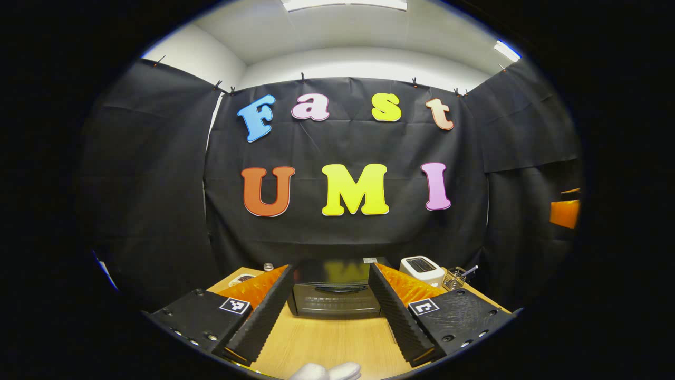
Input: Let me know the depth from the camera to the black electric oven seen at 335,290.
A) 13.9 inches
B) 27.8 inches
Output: A) 13.9 inches
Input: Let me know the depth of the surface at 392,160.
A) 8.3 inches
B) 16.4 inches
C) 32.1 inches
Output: C) 32.1 inches
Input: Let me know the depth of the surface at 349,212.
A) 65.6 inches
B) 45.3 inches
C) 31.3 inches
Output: C) 31.3 inches
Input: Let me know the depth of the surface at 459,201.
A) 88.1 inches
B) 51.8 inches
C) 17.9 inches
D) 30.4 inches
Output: D) 30.4 inches
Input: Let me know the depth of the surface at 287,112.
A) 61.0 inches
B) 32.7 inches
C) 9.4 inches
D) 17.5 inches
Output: B) 32.7 inches
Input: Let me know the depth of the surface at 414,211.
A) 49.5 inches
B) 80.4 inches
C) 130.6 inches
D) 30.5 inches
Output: D) 30.5 inches
